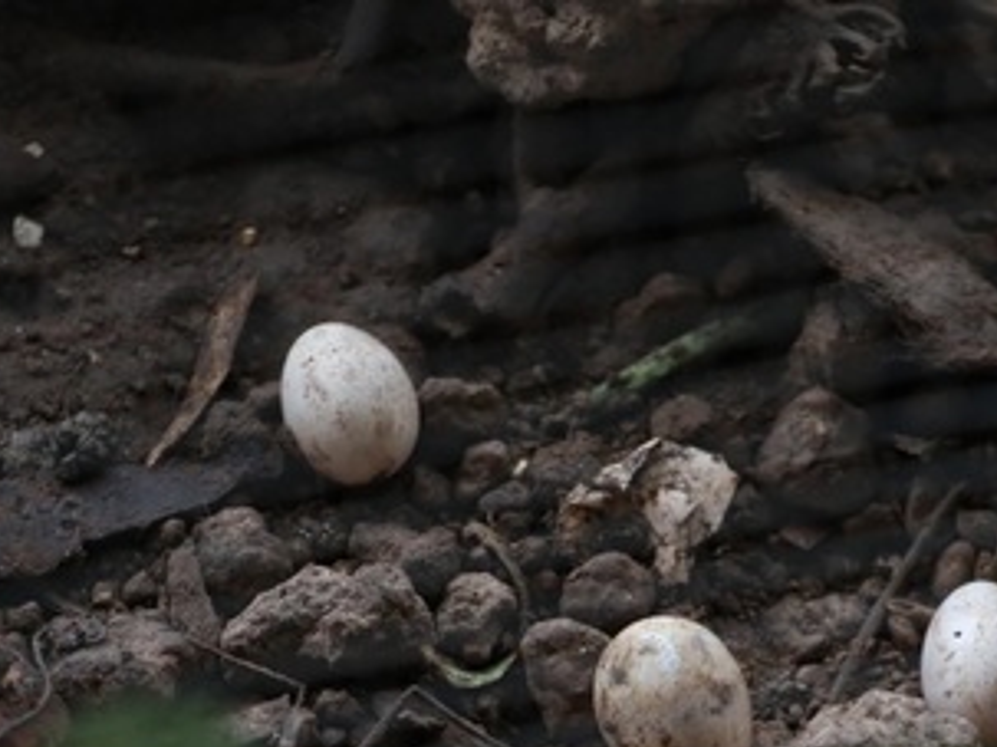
Question: With the gripper opened to 0.075 m, will the pebble located at (337, 626) fit between the fingers? Write 1 for yes and 0 for no.
Answer: 1

